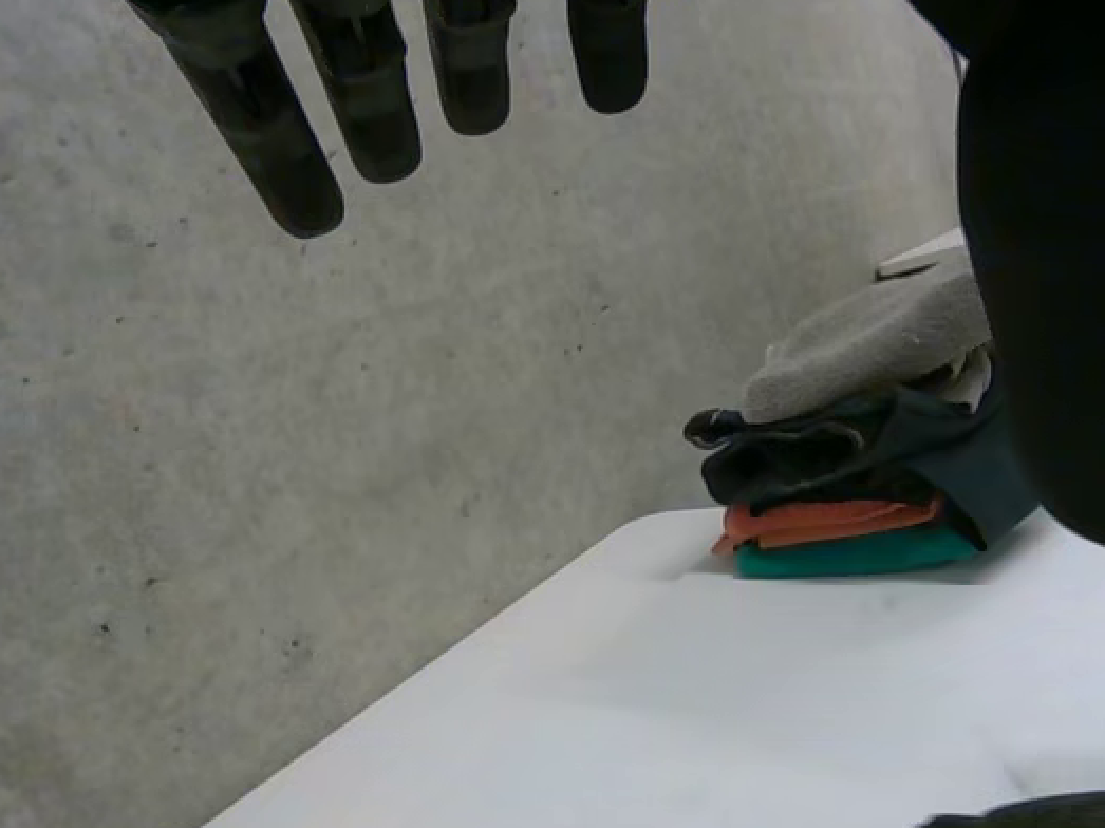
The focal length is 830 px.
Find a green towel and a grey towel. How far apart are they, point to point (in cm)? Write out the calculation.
Green towel: at (934, 543), depth ~ 58.0 cm
Grey towel: at (907, 326), depth ~ 54.5 cm
Gap across the image ~ 15.2 cm
Depth gap = 58.0 - 54.5 = 3.5 cm
Distance = sqrt(gap across the image**2 + depth gap**2) = sqrt(15.2**2 + 3.5**2) = 15.6 cm
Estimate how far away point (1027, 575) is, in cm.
54.4
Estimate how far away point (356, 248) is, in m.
0.724
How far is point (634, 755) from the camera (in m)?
0.477
